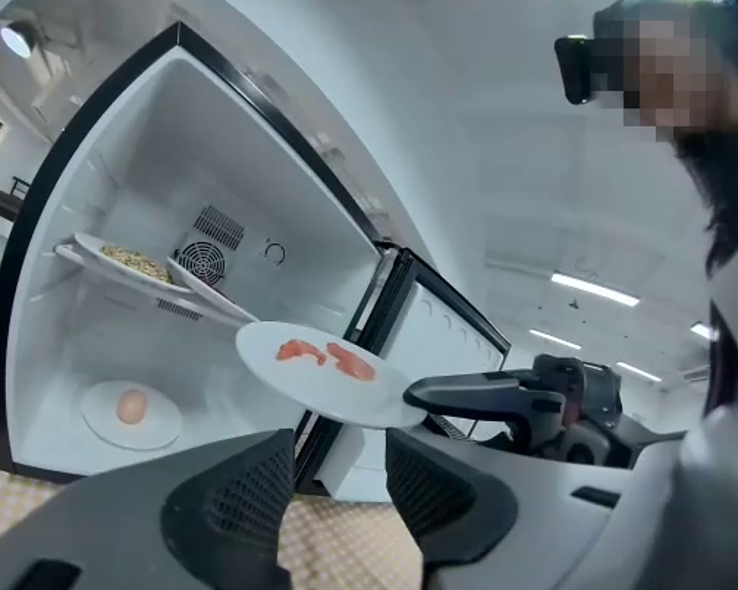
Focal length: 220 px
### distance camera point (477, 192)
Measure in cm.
I'd say 293 centimetres.

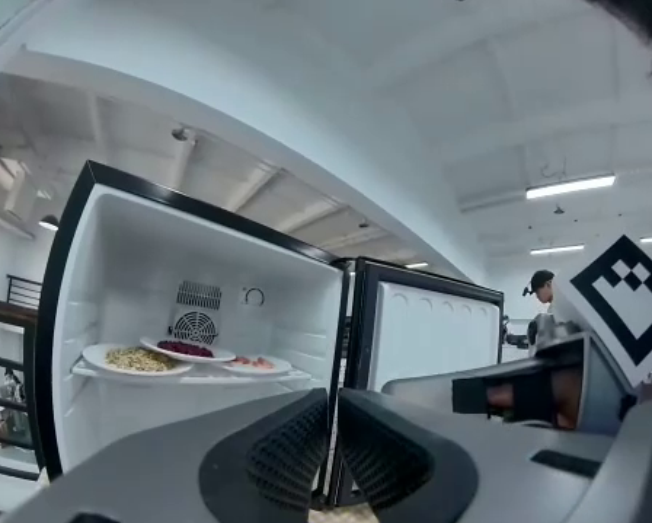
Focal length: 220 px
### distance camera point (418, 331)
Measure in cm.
I'd say 38 centimetres.

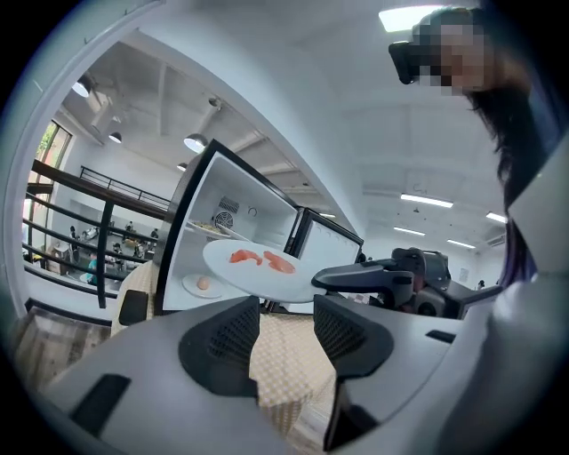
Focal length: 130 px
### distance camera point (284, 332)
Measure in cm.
I'd say 43 centimetres.

